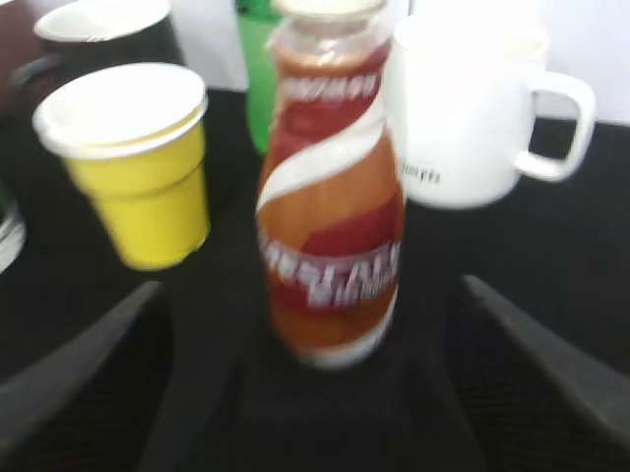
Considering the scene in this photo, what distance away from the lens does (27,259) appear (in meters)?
0.23

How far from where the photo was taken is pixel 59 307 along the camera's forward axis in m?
0.21

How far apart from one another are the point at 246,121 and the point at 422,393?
0.20 m

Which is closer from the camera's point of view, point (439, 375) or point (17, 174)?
point (439, 375)

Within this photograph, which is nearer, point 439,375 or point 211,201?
point 439,375

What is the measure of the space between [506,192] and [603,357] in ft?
0.30

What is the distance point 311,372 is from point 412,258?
0.07 metres

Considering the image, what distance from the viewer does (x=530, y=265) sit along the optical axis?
20.8cm

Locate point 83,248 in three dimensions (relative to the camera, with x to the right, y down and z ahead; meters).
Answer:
(-0.114, 0.015, 0.238)

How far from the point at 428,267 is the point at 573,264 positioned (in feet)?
0.20

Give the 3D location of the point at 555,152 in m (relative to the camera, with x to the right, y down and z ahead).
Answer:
(0.129, -0.035, 0.264)

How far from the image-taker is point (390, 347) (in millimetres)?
184

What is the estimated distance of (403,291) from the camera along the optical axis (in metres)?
0.20

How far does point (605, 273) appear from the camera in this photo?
0.20m

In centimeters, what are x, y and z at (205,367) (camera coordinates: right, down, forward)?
(-4.3, 5.7, 18.5)

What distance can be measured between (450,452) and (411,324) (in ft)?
0.16

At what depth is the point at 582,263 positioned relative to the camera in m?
0.21

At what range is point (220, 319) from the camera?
7.88 inches

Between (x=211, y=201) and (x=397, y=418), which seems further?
(x=211, y=201)

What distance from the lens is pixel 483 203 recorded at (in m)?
0.24
